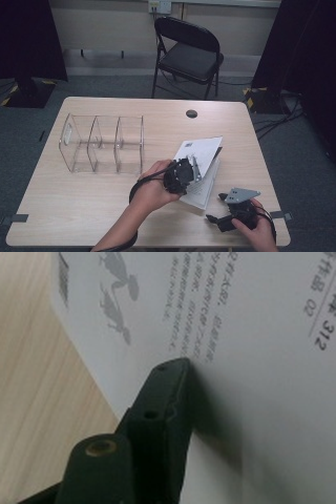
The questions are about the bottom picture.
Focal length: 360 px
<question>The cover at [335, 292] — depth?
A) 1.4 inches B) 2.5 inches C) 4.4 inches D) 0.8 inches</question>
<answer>B</answer>
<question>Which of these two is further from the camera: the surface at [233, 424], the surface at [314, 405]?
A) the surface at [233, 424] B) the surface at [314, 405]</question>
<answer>A</answer>
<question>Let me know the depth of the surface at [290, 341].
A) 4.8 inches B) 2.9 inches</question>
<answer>B</answer>
